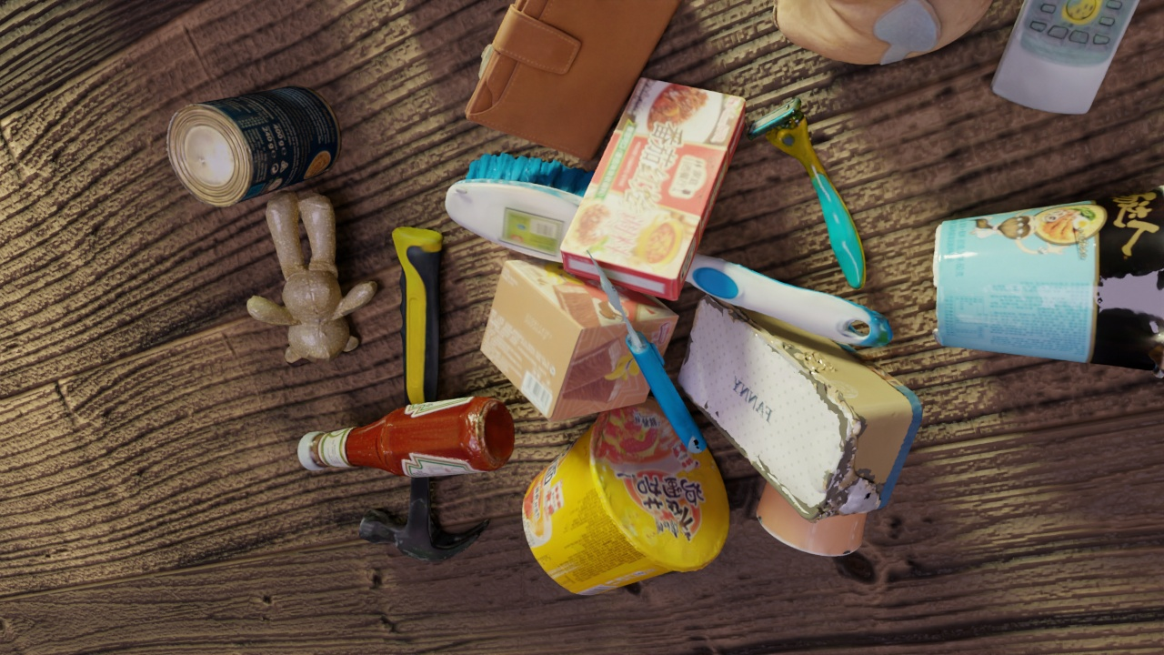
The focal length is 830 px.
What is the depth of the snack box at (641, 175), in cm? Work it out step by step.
Edge pixels: (693, 86), (617, 285)
True size across the line of sight ~ 13.6 cm
Size in the image = sqrt((693 - 617)**2 + (285 - 86)**2) = 213 px
Depth = focal length * true size / size in the image = 830 * 13.6 / 213 = 53.0 cm
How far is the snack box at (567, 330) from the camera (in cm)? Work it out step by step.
Edge pixels: (482, 336), (649, 394)
True size across the line of sight ~ 12.7 cm
Size in the image = sqrt((649 - 482)**2 + (394 - 336)**2) = 177 px
Depth = focal length * true size / size in the image = 830 * 12.7 / 177 = 59.6 cm
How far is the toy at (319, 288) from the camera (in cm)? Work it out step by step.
Edge pixels: (312, 194), (311, 360)
True size across the line of sight ~ 13.9 cm
Size in the image = sqrt((312 - 311)**2 + (360 - 194)**2) = 166 px
Depth = focal length * true size / size in the image = 830 * 13.9 / 166 = 69.5 cm
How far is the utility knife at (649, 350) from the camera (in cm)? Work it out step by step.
Edge pixels: (588, 251), (695, 453)
True size across the line of sight ~ 15.3 cm
Size in the image = sqrt((695 - 588)**2 + (453 - 251)**2) = 229 px
Depth = focal length * true size / size in the image = 830 * 15.3 / 229 = 55.5 cm
